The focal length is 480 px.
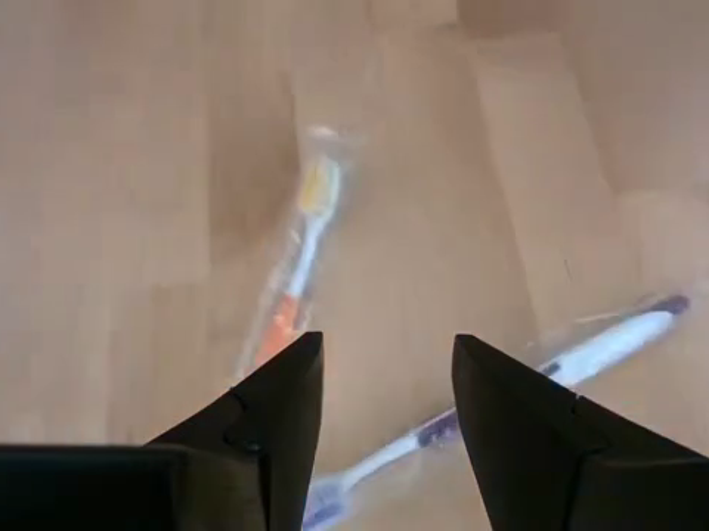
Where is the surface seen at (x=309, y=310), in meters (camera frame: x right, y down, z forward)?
(-0.020, 0.020, 0.213)

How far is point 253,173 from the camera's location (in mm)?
240

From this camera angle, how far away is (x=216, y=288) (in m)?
0.22

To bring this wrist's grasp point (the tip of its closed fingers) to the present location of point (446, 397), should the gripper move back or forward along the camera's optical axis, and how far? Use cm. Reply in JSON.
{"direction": "forward", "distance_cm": 8.6}

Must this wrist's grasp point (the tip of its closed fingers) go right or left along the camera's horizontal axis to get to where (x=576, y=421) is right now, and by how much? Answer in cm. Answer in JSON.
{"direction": "right", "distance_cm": 2.4}

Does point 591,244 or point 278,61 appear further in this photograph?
point 278,61

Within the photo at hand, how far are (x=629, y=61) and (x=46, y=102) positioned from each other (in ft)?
1.04

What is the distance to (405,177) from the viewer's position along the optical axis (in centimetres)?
23.1

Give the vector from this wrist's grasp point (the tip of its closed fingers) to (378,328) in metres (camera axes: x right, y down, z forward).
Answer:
(0.003, 0.007, 0.098)

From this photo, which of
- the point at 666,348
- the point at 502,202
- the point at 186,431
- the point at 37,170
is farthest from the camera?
the point at 37,170

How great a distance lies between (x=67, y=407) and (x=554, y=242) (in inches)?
9.03

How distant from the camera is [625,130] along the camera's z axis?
22.8 cm

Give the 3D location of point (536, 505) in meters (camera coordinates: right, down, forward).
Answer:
(0.026, 0.035, 0.069)

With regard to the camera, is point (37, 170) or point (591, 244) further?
point (37, 170)

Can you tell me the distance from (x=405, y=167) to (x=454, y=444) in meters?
0.13

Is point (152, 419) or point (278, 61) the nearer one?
point (152, 419)

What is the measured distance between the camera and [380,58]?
0.843 feet

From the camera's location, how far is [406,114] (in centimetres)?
24.3

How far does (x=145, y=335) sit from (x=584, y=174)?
215mm

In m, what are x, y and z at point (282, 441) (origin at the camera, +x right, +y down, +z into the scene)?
(-0.010, 0.025, 0.066)

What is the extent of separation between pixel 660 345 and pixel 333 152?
16.8 cm

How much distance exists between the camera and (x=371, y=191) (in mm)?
231

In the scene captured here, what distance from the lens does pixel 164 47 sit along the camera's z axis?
0.904ft

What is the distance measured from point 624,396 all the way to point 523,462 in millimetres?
144

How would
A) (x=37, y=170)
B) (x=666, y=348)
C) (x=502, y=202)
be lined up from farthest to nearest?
1. (x=37, y=170)
2. (x=502, y=202)
3. (x=666, y=348)

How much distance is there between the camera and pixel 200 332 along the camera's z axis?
8.45 inches

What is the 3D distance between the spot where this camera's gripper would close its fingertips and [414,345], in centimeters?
9.7
